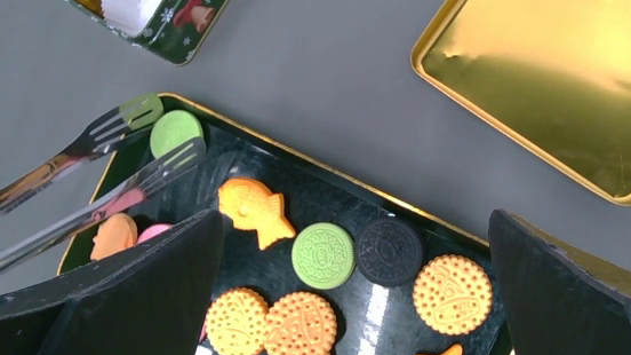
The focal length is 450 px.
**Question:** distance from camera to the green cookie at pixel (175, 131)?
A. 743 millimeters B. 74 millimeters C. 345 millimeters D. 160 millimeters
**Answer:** C

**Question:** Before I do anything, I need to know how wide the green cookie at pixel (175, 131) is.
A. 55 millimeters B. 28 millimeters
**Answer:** B

